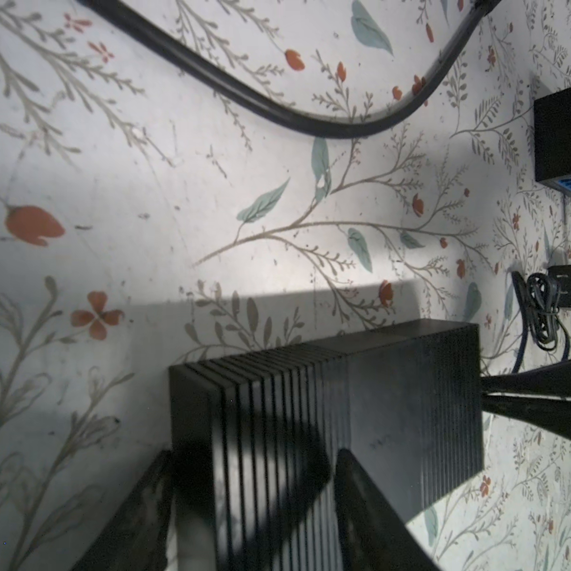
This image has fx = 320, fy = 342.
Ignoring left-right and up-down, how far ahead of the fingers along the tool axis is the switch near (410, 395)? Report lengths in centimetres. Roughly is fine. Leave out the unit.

3

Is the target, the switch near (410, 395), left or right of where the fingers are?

right

